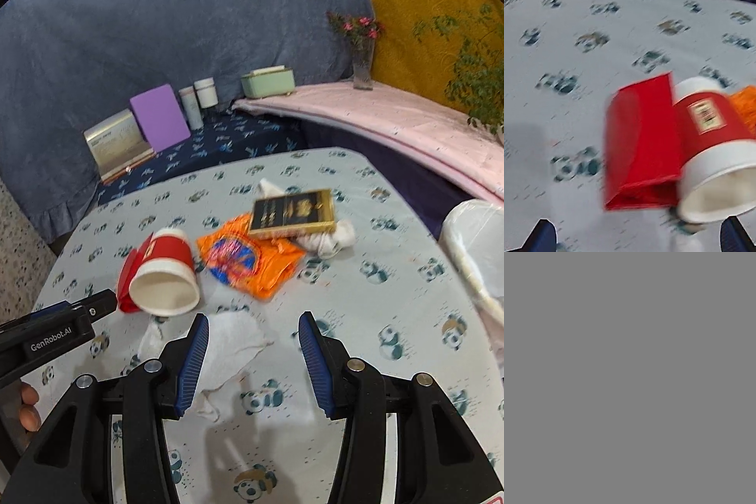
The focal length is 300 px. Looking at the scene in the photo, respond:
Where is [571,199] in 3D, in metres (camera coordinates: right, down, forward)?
(-0.040, 0.049, 0.194)

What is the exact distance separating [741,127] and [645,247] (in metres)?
0.097

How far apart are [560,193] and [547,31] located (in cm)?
19.9

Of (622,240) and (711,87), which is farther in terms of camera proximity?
(711,87)

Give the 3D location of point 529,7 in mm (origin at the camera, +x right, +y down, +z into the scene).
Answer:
(-131, -156, 351)

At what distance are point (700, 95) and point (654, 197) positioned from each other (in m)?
0.075

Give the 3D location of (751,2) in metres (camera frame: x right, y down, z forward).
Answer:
(0.359, -0.372, 0.776)

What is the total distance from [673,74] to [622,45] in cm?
6.5

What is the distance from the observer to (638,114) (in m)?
0.198

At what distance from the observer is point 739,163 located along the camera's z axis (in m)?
0.149

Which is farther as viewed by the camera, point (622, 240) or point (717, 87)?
point (717, 87)

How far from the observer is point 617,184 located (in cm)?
18.3

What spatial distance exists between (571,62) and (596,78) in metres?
0.034

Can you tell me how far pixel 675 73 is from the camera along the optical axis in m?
0.286

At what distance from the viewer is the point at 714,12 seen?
379mm

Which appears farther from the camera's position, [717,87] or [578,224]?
[717,87]

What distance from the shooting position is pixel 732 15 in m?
0.381

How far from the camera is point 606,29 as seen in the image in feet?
1.065

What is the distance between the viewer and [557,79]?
266 mm

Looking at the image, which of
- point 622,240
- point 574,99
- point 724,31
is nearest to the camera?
point 622,240

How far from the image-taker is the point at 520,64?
277mm

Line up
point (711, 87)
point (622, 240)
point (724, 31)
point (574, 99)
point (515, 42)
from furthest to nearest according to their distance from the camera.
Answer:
point (724, 31), point (515, 42), point (574, 99), point (711, 87), point (622, 240)

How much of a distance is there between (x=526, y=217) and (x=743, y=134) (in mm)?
148
